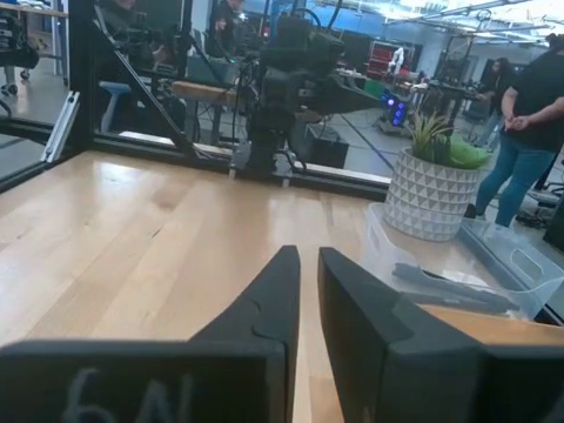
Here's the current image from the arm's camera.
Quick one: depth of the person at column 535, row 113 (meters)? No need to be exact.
2.34 m.
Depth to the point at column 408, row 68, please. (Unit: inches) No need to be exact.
155 in.
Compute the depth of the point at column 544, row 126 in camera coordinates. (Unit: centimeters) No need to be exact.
233 cm.
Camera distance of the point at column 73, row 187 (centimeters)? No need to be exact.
57 cm.
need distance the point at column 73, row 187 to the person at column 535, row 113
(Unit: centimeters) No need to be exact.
262 cm.
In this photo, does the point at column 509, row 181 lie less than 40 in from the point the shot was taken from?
No.
